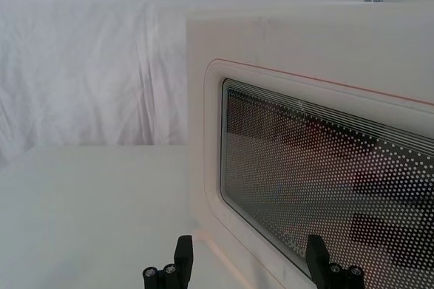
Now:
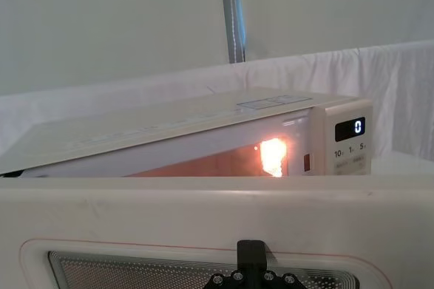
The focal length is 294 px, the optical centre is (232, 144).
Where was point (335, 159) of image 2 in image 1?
out of view
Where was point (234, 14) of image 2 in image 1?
out of view
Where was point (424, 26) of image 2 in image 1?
out of view
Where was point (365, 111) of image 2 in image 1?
out of view
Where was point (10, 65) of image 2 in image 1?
out of view
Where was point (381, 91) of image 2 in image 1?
out of view
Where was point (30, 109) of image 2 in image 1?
[188, 8]
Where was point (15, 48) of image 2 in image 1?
out of view
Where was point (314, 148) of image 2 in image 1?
out of view
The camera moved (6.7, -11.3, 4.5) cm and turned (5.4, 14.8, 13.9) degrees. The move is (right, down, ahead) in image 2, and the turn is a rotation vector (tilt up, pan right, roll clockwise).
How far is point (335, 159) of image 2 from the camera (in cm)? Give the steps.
Match in image 1: out of view, so can't triangulate
Estimated depth ≈ 36.9 cm
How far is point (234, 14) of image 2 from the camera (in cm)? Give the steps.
Match in image 1: out of view, so can't triangulate
Estimated depth ≈ 89.4 cm
